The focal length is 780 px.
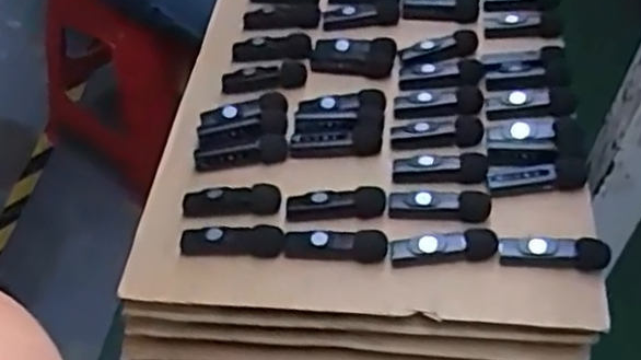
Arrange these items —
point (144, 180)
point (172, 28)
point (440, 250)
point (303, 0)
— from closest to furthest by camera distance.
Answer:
point (440, 250) → point (303, 0) → point (172, 28) → point (144, 180)

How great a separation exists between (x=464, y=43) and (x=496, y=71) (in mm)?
42

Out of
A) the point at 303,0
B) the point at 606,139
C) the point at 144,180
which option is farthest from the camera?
the point at 144,180

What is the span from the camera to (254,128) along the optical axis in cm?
56.7

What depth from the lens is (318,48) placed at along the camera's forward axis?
62.0cm

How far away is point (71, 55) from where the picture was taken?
1804 millimetres

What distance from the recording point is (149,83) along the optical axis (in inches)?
60.68

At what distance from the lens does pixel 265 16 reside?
2.181ft

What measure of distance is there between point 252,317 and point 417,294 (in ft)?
0.336

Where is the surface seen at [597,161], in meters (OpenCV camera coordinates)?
(0.192, -0.013, 0.544)

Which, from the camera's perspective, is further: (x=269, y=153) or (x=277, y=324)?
(x=269, y=153)

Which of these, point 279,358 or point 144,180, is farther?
point 144,180

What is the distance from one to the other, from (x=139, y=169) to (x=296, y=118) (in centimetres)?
118.5

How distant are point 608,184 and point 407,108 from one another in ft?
0.489

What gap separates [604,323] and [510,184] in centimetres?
10.8

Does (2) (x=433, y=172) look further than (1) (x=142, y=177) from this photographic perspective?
No

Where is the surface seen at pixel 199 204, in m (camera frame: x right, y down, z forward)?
(-0.081, 0.016, 0.523)

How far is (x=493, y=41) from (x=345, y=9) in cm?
12.7

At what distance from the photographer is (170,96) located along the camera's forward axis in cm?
153.1

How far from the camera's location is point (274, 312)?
1.565ft

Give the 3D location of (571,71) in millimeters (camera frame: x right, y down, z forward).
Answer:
(183, -79, 571)

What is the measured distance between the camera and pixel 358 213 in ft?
1.679

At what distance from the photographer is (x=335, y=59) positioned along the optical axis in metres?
0.613
